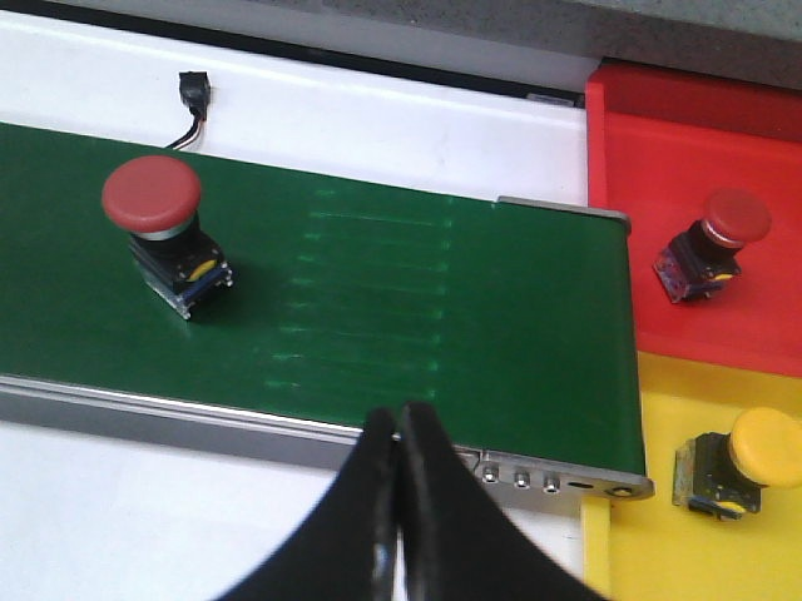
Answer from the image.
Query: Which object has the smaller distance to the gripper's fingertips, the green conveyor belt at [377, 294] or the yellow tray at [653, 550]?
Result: green conveyor belt
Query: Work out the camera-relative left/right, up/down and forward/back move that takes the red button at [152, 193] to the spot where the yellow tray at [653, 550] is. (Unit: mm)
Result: right 233 / down 177 / forward 80
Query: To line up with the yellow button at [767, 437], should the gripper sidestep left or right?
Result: right
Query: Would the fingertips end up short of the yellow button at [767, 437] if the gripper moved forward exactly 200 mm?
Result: No.
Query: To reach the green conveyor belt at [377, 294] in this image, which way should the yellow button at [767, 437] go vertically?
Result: up
